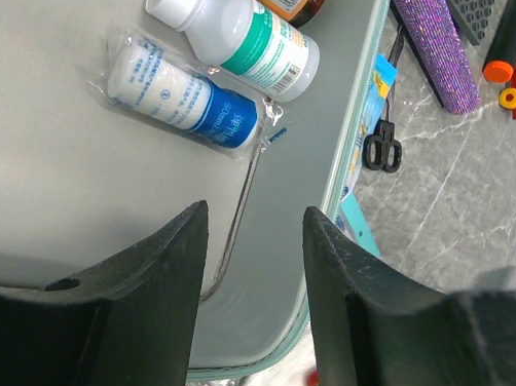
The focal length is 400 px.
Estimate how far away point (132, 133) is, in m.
0.221
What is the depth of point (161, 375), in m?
0.088
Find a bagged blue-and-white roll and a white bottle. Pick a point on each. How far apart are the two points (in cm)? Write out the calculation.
Bagged blue-and-white roll: pixel (159, 89), depth ≈ 20.0 cm
White bottle: pixel (234, 34), depth ≈ 21.1 cm
Offset in the image plane ≈ 4.8 cm
Depth offset = 21.1 − 20.0 = 1.1 cm
Straight-line distance = √(offset in the image plane² + depth offset²) = √(4.8² + 1.1²) = 4.9 cm
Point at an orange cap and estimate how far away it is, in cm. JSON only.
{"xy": [496, 72], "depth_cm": 50.0}
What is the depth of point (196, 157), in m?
0.248
